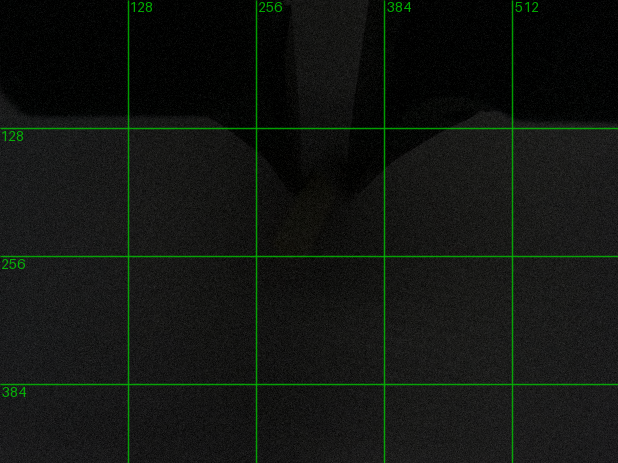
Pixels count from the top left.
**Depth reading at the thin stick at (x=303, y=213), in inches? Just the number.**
5.3

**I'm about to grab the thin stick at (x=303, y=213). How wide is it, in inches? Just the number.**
0.5

